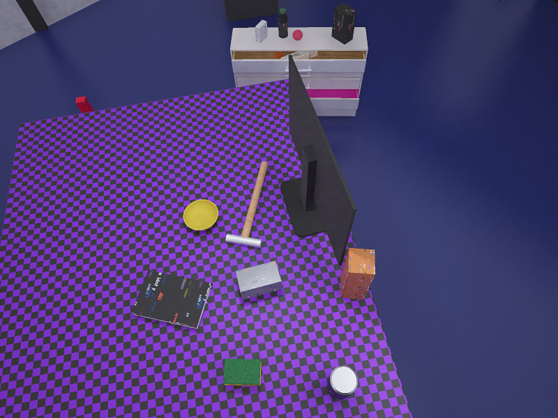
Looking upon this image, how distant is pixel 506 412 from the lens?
161.6 cm

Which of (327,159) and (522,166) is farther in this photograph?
(522,166)

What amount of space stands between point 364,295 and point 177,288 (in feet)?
1.781

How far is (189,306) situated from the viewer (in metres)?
1.169

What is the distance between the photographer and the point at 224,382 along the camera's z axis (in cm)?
105.2

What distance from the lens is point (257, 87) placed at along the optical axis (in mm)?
1636

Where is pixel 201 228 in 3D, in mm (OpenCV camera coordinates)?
(-247, 64, 1307)

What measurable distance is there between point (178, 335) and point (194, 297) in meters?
0.114

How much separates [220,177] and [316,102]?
3.564 feet

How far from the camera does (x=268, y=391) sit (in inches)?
42.10

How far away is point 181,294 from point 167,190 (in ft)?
1.276

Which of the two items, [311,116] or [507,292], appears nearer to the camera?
[311,116]

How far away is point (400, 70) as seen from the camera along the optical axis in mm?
2614

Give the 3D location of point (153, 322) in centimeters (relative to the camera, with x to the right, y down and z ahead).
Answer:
(-36.2, 32.6, 117.0)

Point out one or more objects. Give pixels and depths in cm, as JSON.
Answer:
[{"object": "sponge", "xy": [242, 372], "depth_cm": 106.4}, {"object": "box", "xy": [357, 273], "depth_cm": 101.7}, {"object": "can", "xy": [342, 382], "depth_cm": 96.2}, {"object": "bowl", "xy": [200, 214], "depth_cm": 134.0}]

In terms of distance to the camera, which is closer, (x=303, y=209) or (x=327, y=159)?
(x=327, y=159)

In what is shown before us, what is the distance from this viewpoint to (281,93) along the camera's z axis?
1617 mm

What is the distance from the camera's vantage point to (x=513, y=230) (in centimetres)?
201.9
